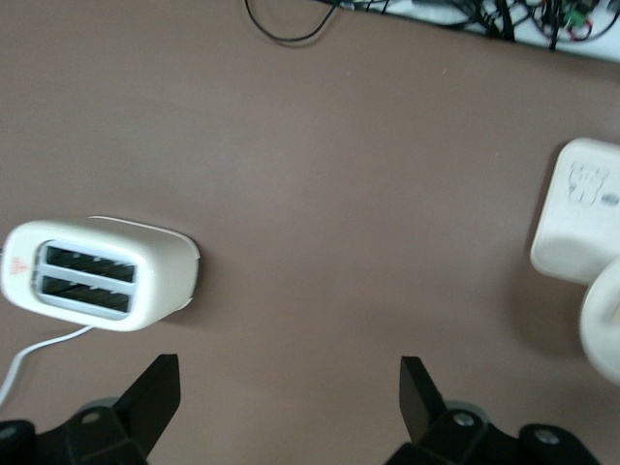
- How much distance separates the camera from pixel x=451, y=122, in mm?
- 620 mm
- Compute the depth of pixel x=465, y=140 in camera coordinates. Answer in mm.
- 620 mm
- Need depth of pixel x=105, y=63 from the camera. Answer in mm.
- 649 mm
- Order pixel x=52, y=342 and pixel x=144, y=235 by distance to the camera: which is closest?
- Pixel x=144, y=235
